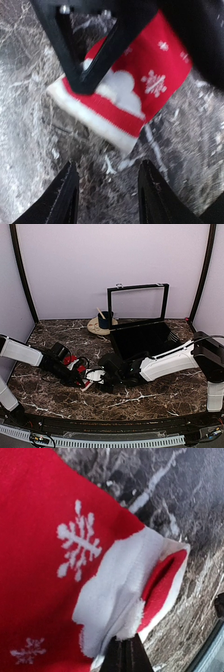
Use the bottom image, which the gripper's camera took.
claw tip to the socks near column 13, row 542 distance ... 7.3 cm
